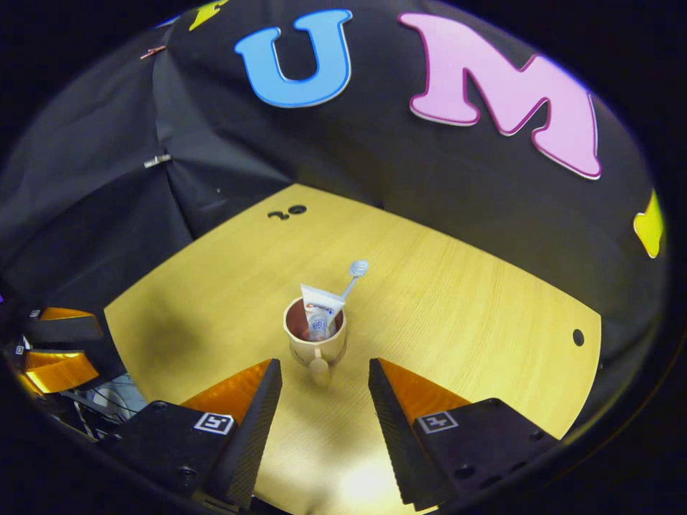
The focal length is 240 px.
depth from camera for the point at (169, 165)
Measure in centimeters. Don't use digits.
sixty-seven centimetres
Where in the image can you see a white toothpaste tube?
(318, 312)
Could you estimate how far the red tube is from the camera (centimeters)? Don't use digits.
no red tube visible
i need the depth for the point at (232, 99)
Measure in centimeters. Don't use digits.
forty-six centimetres
